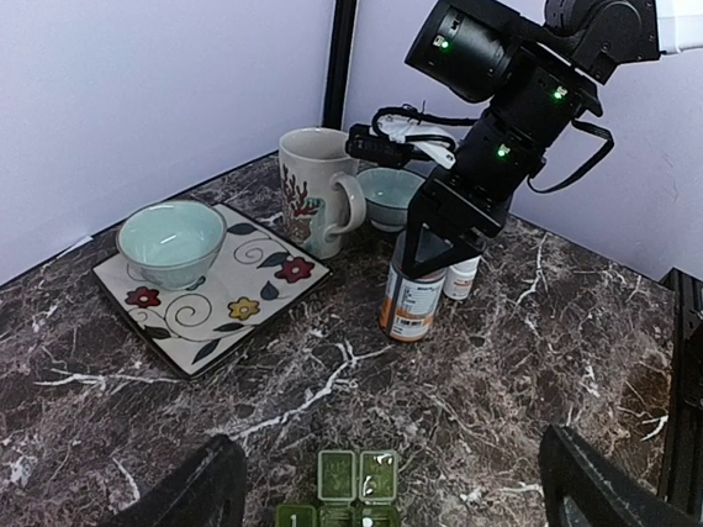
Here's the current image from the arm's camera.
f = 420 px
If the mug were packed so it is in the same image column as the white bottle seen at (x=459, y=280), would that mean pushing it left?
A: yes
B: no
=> B
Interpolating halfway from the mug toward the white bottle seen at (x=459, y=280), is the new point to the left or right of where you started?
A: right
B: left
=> A
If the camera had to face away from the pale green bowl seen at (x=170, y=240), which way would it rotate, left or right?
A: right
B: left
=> A
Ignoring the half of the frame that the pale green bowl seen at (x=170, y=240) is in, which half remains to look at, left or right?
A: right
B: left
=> A
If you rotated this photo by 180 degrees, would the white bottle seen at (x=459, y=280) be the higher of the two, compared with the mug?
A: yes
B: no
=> A
